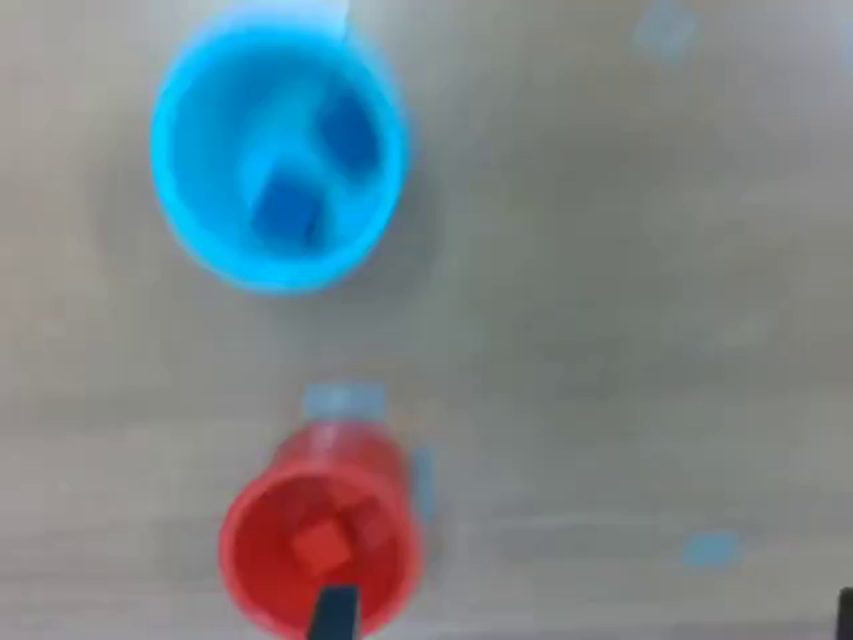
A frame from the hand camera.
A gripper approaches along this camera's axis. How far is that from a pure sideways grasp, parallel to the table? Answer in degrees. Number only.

72

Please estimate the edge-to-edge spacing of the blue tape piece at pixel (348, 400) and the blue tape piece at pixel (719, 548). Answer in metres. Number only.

0.185

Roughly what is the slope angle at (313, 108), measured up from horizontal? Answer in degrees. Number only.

16

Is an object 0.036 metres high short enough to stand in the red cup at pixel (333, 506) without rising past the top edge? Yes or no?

Yes.

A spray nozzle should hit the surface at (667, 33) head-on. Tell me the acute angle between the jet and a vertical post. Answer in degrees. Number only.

1

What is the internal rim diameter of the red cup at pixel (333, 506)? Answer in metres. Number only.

0.087

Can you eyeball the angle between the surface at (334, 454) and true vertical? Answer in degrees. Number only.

11

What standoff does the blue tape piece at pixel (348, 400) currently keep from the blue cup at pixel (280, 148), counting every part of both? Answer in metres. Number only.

0.078

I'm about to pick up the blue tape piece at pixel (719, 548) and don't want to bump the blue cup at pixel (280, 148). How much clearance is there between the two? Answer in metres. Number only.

0.253

